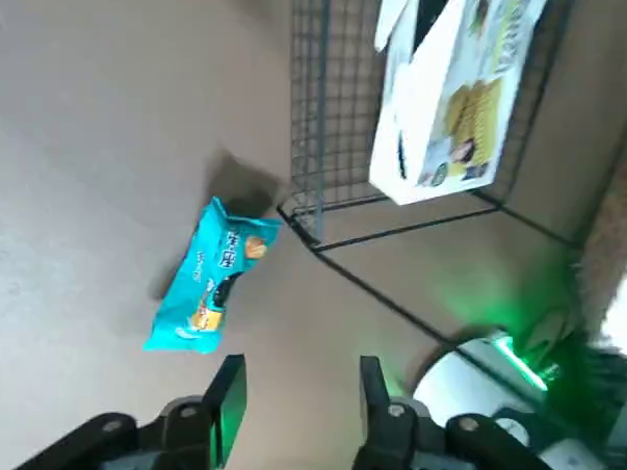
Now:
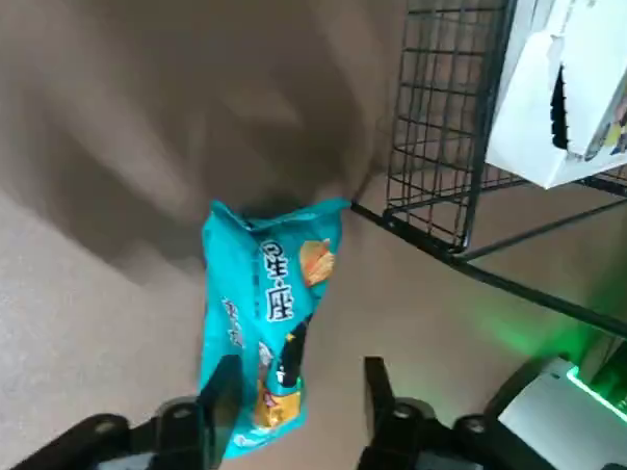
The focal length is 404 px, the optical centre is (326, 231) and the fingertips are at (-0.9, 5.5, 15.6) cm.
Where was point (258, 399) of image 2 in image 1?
[197, 311]
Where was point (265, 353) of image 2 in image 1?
[210, 284]
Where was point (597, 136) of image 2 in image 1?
[428, 173]
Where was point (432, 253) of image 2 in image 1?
[307, 244]
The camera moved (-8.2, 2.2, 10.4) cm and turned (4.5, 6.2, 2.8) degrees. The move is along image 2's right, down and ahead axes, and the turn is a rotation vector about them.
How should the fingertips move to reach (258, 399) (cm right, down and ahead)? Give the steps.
Same point in image 1: (197, 311)
Lens distortion: small
With the camera's turn undone = (197, 311) rotated by (-4.5, -6.2, -2.8) degrees = (149, 356)
Parallax in x = 149 − 258 = -109 px
Pixels from centre = 149 − 326 = -177 px
Depth = (focal length × move right − pixels from centre × move ahead) ÷ parallax = (404 × (-8.2) − (-177) × 10.4) ÷ (-109) = (-3312.8 − (-1840.8)) ÷ (-109) = -1472 ÷ (-109) = 13.5 cm
Right of the camera = (x − centre x) × depth ÷ focal length = (258 − 326) × 13.5 ÷ 404 = -2.3 cm
Down from the camera = (y − centre y) × depth ÷ focal length = (399 − 231) × 13.5 ÷ 404 = 5.6 cm
Offset = (right, down, depth) − fingertips = (-2.3, 5.6, 13.5) − (-0.9, 5.5, 15.6) = (-1.4, 0.1, -2.1) cm
Would the fingertips close on that exact spot? yes
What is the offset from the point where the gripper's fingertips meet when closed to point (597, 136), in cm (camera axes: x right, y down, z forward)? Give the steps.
Same point in image 1: (428, 173)
Lens distortion: small
With the camera's turn undone = (428, 173) rotated by (-4.5, -6.2, -2.8) degrees = (380, 202)
Parallax in x = 380 − 597 = -217 px
Pixels from centre = 380 − 326 = 54 px
Depth = (focal length × move right − pixels from centre × move ahead) ÷ parallax = (404 × (-8.2) − 54 × 10.4) ÷ (-217) = (-3312.8 − 561.6) ÷ (-217) = -3874.4 ÷ (-217) = 17.9 cm
Right of the camera ≈ 12.2 cm
Down from the camera ≈ -4.2 cm
Offset = (right, down, depth) − fingertips = (12.2, -4.2, 17.9) − (-0.9, 5.5, 15.6) = (13.1, -9.7, 2.3) cm
Would the fingertips close on that exact spot? no
